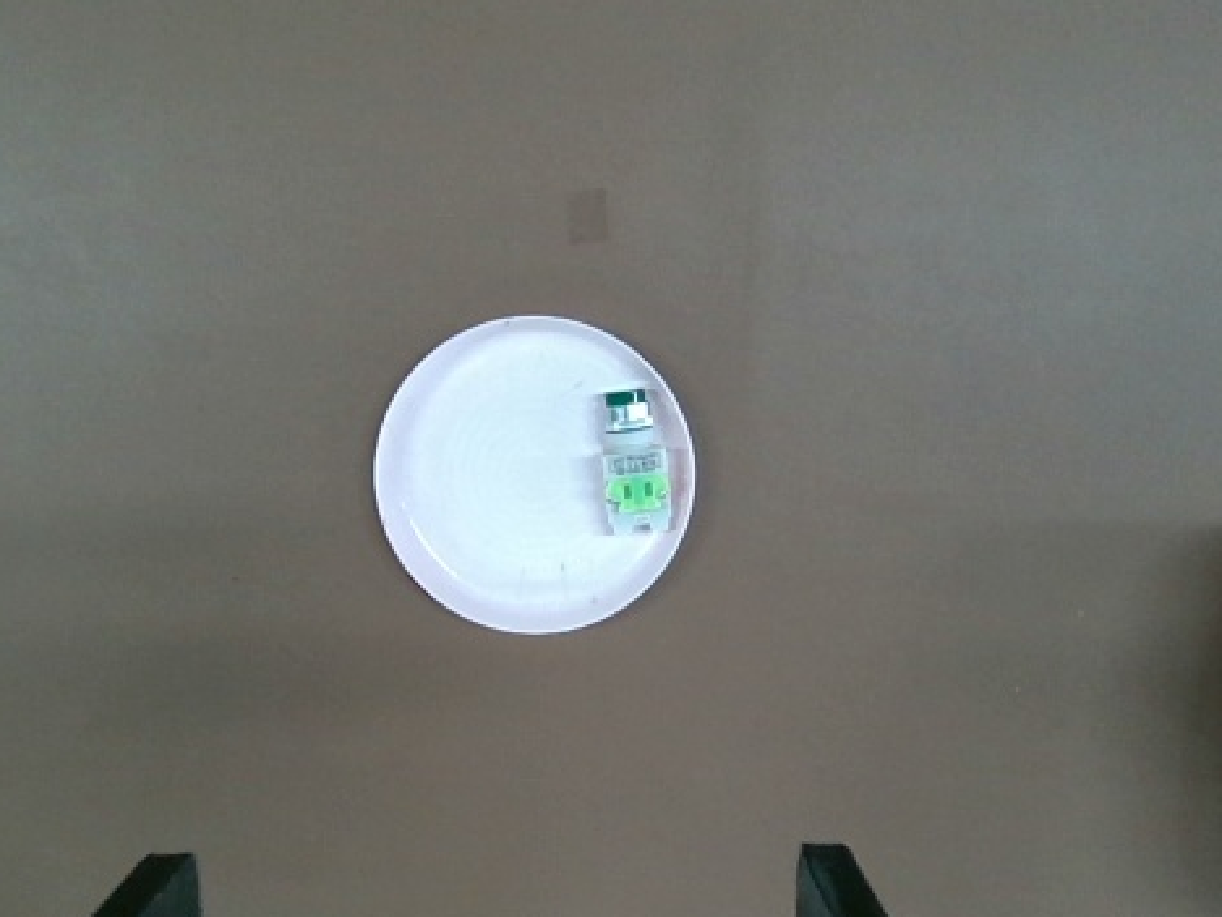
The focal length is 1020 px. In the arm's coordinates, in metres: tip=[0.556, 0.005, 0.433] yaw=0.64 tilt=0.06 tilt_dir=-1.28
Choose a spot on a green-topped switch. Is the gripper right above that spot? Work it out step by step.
Green-topped switch: pixel (627, 455)
Going straight down, the gripper lands at: (566, 487)
Gap right in the picture: about 0.036 m
Gap up in the picture: about 0.021 m
Picture right, in the arm's axes = (cos(yaw), sin(yaw)) = (cos(0.64), sin(0.64)) = (0.802, 0.597)
Picture up, in the arm's axes = (-sin(yaw), cos(yaw)) = (-0.597, 0.802)
Move = gap right * picture right + gap up * picture up = 0.036 * (0.802, 0.597) + 0.021 * (-0.597, 0.802) = (0.016, 0.038) m
Goal = tip + move = (0.556, 0.005) + (0.016, 0.038) = (0.572, 0.043) m
Length of the move = sqrt(0.016^2 + 0.038^2) = 0.041 m
Lined up (within 0.02 m)? 0.041 >= 0.02, so no
